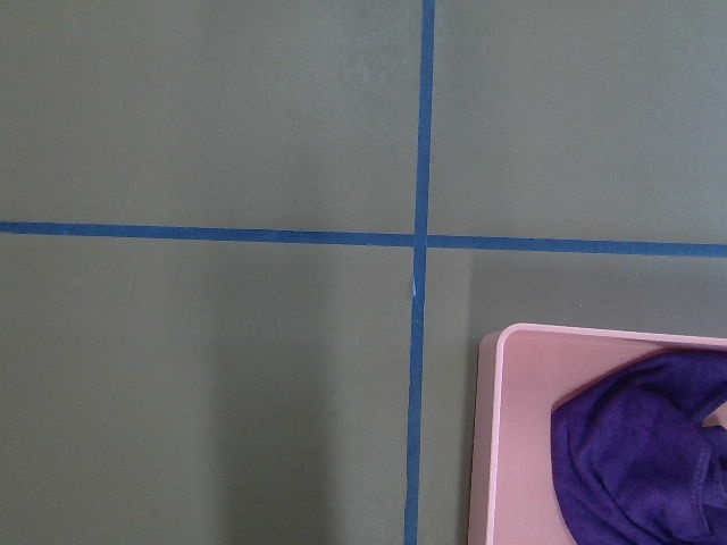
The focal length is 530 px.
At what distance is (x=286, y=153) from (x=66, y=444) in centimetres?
29.3

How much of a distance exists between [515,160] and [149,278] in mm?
311

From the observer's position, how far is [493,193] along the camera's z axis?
1.388 feet

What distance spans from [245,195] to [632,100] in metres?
0.323

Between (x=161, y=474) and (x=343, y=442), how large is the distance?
0.146 m

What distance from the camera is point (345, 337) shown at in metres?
0.419

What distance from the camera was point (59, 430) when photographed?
16.53 inches

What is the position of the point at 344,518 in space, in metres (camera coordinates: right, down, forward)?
(-0.016, 0.193, 0.409)

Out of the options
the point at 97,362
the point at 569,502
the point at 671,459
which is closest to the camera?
the point at 671,459

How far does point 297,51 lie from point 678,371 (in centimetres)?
39.5

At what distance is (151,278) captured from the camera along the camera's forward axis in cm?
42.7

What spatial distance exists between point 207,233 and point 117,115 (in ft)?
0.414

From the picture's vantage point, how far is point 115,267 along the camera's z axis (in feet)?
1.405

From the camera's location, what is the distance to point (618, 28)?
16.89 inches

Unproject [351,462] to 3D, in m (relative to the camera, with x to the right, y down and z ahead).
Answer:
(-0.010, 0.151, 0.412)

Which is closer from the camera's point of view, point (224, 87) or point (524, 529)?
point (524, 529)

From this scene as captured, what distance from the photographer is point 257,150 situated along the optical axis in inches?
16.98

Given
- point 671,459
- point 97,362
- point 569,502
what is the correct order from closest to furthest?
point 671,459, point 569,502, point 97,362

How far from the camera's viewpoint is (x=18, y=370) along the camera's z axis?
42.5cm

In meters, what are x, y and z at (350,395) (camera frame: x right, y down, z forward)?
(-0.011, 0.099, 0.416)

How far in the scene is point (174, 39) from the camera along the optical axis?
0.440 m

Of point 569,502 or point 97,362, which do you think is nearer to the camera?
point 569,502

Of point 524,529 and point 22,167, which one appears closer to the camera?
point 524,529
